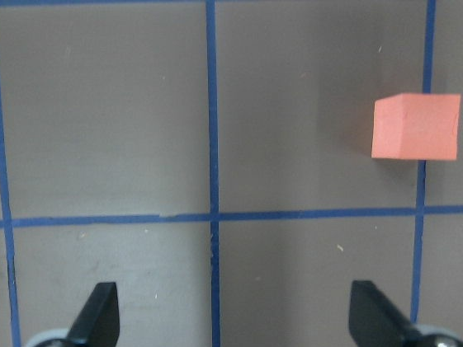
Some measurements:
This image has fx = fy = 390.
**how far left or right do the fingers have to go to be in line with the orange block
Roughly is fine.**
Right 0.19 m

**How far is the orange block from where the picture was taken? Roughly is fine.**
0.38 m

**In its own camera frame, must the tool tip rise or drop to point straight at the orange block?**
Up

